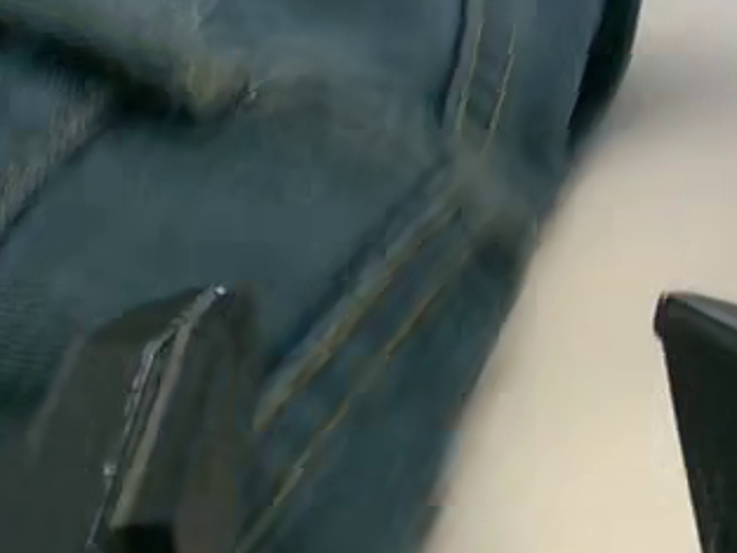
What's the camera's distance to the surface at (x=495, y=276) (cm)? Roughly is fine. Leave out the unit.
16
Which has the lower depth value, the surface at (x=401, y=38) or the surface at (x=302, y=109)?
surface at (x=302, y=109)
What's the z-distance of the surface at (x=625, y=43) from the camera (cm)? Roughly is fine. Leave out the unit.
21
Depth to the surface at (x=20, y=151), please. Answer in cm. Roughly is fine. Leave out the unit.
14
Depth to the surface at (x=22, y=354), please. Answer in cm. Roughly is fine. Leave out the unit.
13
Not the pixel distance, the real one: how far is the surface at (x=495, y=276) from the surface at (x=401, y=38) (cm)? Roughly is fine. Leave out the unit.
5
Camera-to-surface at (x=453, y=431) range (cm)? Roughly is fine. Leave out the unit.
14
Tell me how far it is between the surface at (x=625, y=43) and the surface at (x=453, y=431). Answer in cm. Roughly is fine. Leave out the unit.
11
